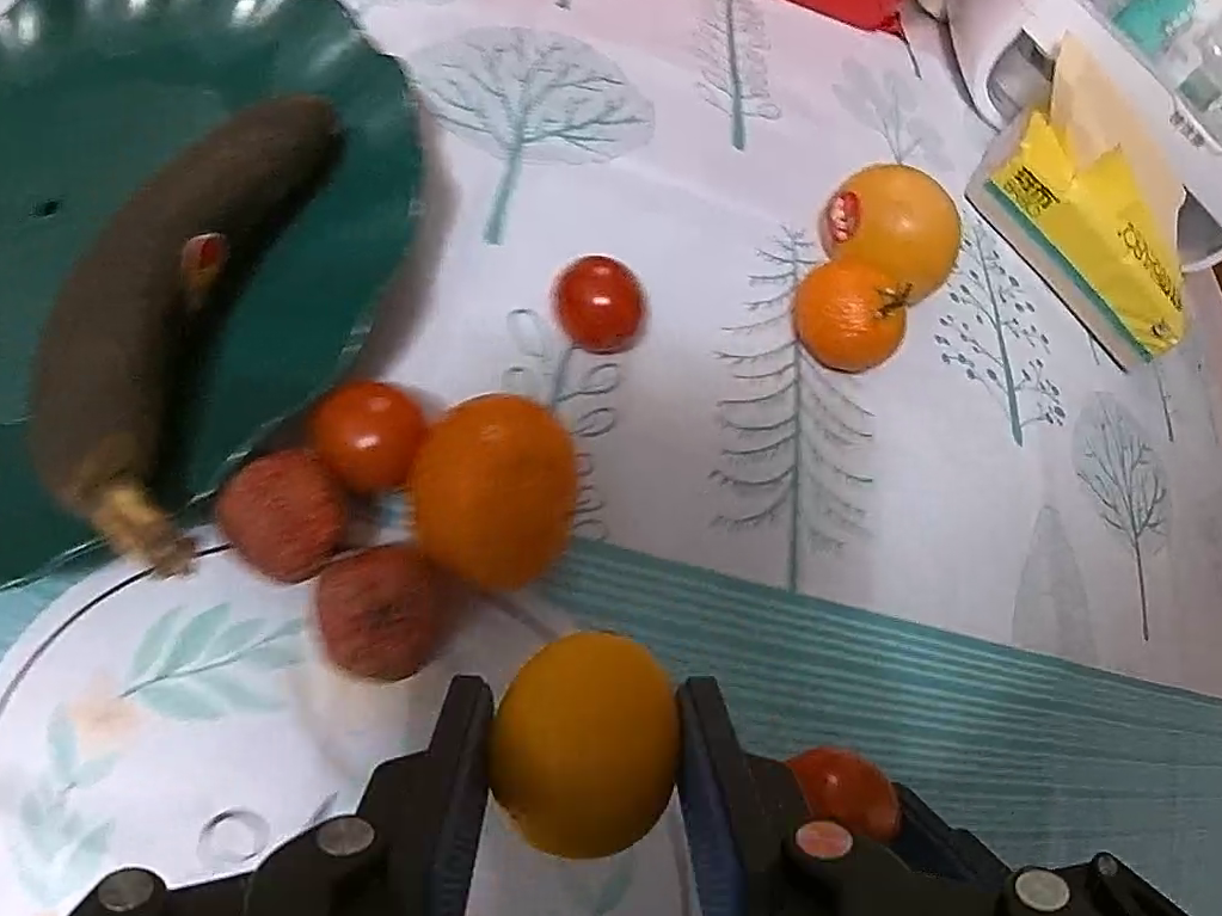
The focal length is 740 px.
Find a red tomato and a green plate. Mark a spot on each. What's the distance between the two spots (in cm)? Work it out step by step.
Red tomato: at (599, 296), depth ~ 20.0 cm
Green plate: at (22, 129), depth ~ 18.0 cm
Difference in the image plane ~ 21.8 cm
Depth difference = 20.0 - 18.0 = 2.0 cm
Distance = sqrt(difference in the image plane**2 + depth difference**2) = sqrt(21.8**2 + 2.0**2) = 21.9 cm
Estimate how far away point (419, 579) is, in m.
0.157
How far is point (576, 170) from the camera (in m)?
0.242
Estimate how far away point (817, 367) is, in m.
0.244
